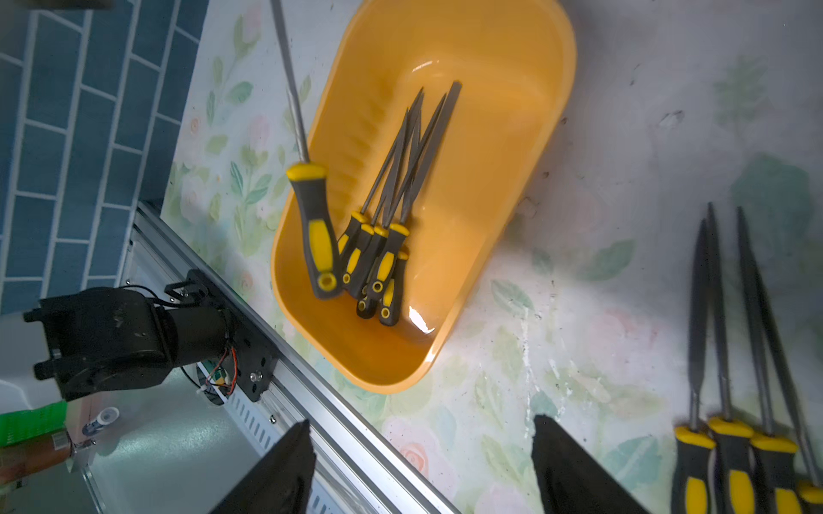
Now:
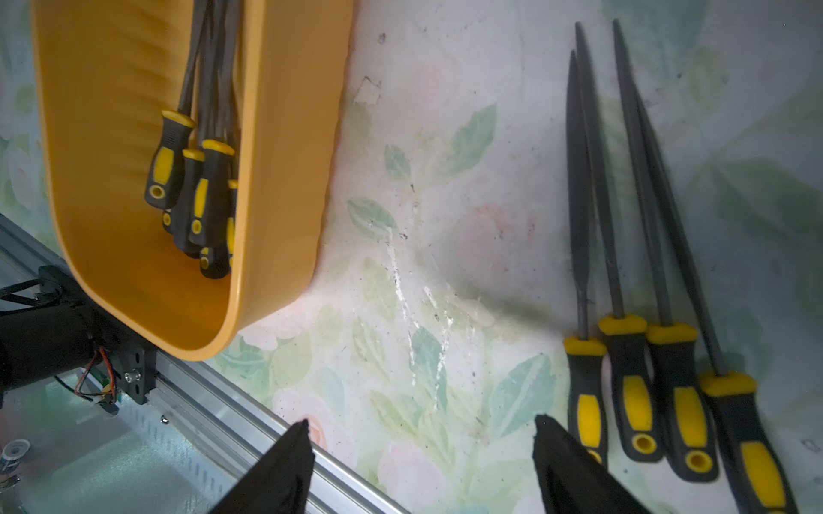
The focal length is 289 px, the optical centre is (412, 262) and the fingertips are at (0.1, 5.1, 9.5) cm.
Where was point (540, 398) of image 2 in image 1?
[644, 472]
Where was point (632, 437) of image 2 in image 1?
out of view
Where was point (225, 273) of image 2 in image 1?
[372, 316]
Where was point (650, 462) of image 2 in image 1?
out of view
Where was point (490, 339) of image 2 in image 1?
[604, 414]
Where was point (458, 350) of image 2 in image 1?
[573, 416]
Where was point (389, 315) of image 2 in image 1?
[513, 375]
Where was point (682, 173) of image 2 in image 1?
[787, 322]
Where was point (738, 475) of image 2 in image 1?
out of view
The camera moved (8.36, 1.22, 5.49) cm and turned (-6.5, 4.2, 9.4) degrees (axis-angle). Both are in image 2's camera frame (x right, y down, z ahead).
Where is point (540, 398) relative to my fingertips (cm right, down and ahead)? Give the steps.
In image 1: (644, 472)
Lens distortion: small
Corrected for the turn = (644, 472) rotated by (6.5, -4.2, -9.4) degrees = (623, 383)
Parallax in x = 623 - 540 = 83 px
Pixels from centre = 623 - 412 = 211 px
Depth = (focal length × move right - pixels from centre × move ahead) / parallax = (289 × 8.36 - 211 × 5.49) / 83 = (2416.04 - 1158.39) / 83 = 1257.65 / 83 = 15.2 cm
Right of the camera ≈ 6.7 cm
Down from the camera ≈ 6.6 cm
From the fingertips = (right, down, depth) - fingertips = (6.7, 6.6, 15.2) - (0.1, 5.1, 9.5) = (6.6, 1.5, 5.7) cm
Between the fingers? no
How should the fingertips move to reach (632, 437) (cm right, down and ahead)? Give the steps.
In image 1: out of view, so can't triangulate
Depth ≈ 12.4 cm
Right of the camera ≈ 9.5 cm
Down from the camera ≈ 7.0 cm
From the fingertips = (right, down, depth) - fingertips = (9.5, 7.0, 12.4) - (0.1, 5.1, 9.5) = (9.4, 1.9, 2.9) cm
Between the fingers? no
